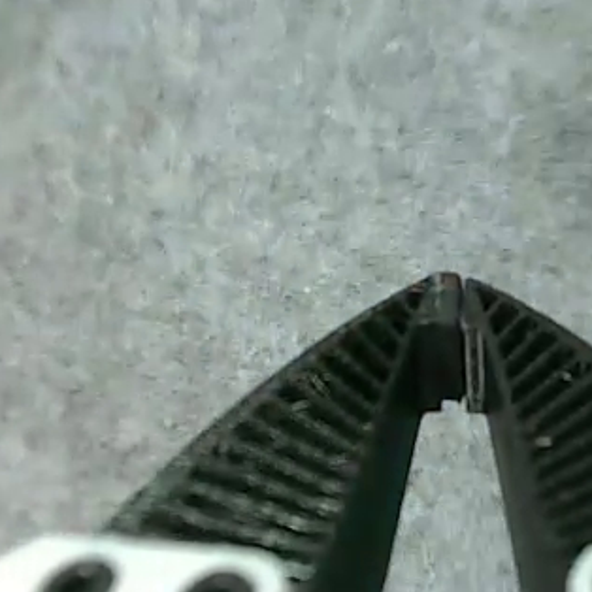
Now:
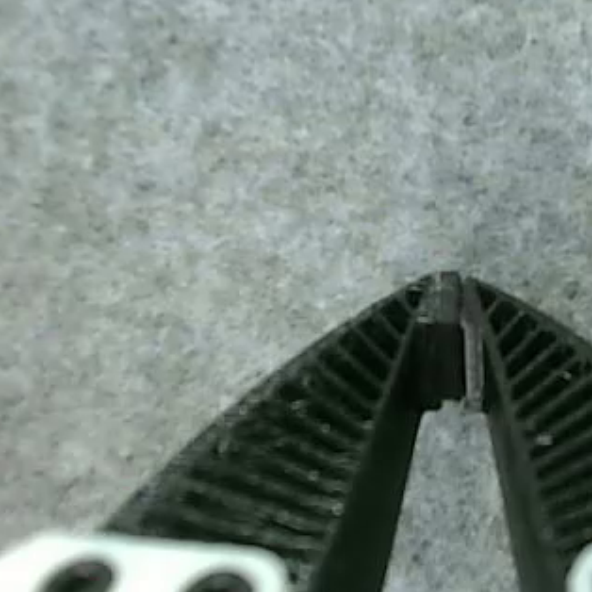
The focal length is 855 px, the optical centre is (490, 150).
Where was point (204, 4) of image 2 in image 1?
[181, 66]
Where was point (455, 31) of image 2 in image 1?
[380, 61]
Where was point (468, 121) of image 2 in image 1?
[401, 131]
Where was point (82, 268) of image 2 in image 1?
[116, 282]
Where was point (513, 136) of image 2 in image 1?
[439, 138]
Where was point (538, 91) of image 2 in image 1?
[453, 100]
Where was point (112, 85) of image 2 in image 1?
[119, 138]
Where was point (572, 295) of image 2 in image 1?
[506, 259]
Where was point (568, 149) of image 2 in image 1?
[484, 143]
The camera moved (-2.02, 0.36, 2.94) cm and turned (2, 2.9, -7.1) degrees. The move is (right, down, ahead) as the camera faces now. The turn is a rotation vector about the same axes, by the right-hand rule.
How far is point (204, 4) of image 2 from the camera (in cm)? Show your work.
In image 1: (181, 66)
Lens distortion: small
With the camera's turn undone = (181, 66) rotated by (-2, -2.9, 7.1) degrees = (144, 54)
Shift in x = 144 - 204 = -60 px
Pixels from centre = 144 - 490 = -346 px
Depth = (focal length * move right - pixels from centre * move ahead) / shift = (855 * (-2.02) - (-346) * 2.94) / (-60) = (-1727.1 - (-1017.24)) / (-60) = -709.86 / (-60) = 11.8 cm
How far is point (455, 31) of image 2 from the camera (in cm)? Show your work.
In image 1: (380, 61)
Lens distortion: small
With the camera's turn undone = (380, 61) rotated by (-2, -2.9, 7.1) degrees = (346, 75)
Shift in x = 346 - 455 = -109 px
Pixels from centre = 346 - 490 = -144 px
Depth = (focal length * move right - pixels from centre * move ahead) / shift = (855 * (-2.02) - (-144) * 2.94) / (-109) = (-1727.1 - (-423.36)) / (-109) = -1303.74 / (-109) = 12.0 cm
